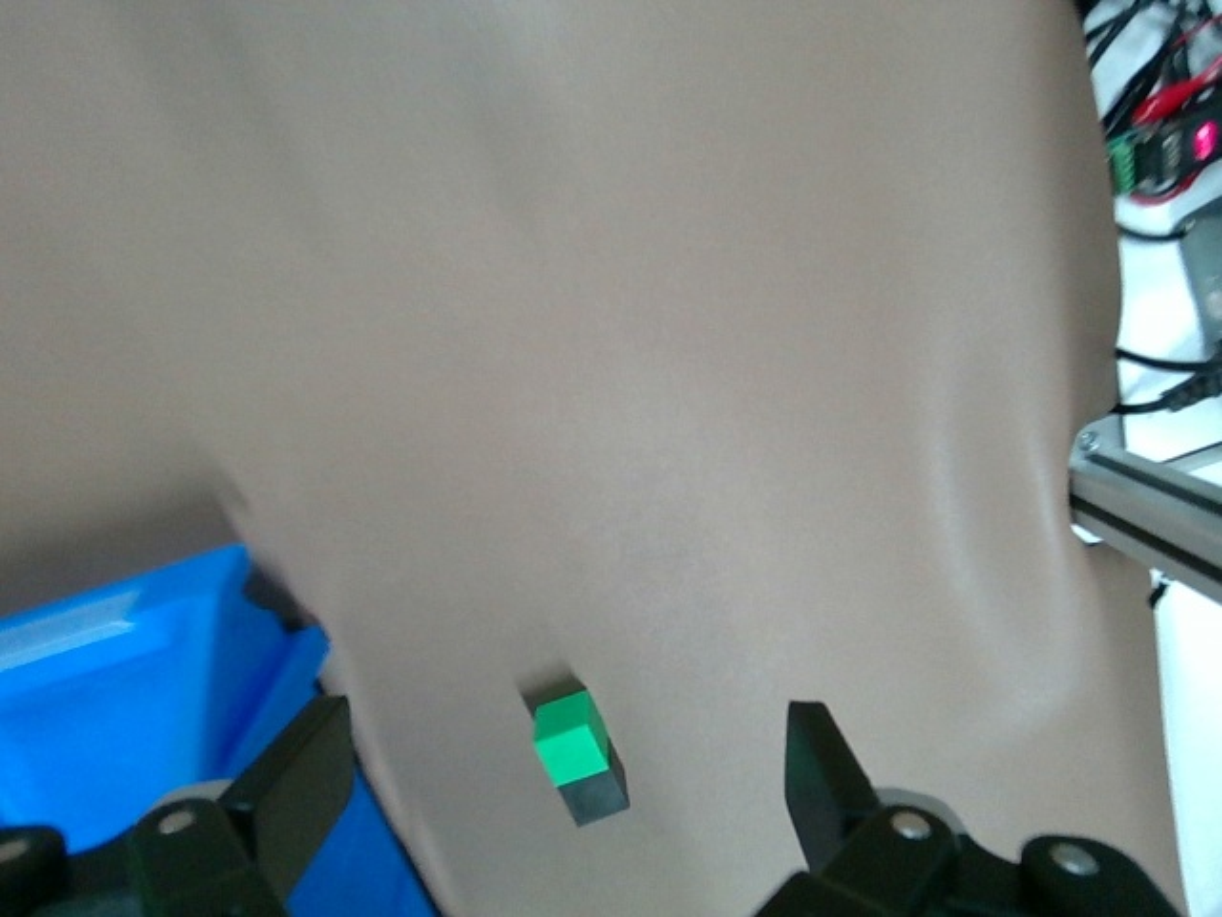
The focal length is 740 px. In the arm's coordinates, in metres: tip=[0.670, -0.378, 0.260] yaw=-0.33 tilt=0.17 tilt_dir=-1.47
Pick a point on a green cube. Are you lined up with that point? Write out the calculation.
Green cube: pixel (569, 730)
Going straight down, the gripper lands at: (565, 468)
Gap right in the image ≈ -0.004 m
Gap up in the image ≈ -0.150 m
Image right, in the arm's axes = (cos(yaw), sin(yaw)) = (cos(-0.33), sin(-0.33)) = (0.946, -0.324)
Image up, in the arm's axes = (-sin(yaw), cos(yaw)) = (0.324, 0.946)
Move = gap right × image right + gap up × image up = -0.004 × (0.946, -0.324) + (-0.150) × (0.324, 0.946) = (-0.052, -0.141) m
Target = tip + move = (0.670, -0.378) + (-0.052, -0.141) = (0.618, -0.519) m
Distance to move = √((-0.052)² + (-0.141)²) = 0.150 m
Lined up (within 0.02 m)? 0.150 ≥ 0.02, so no
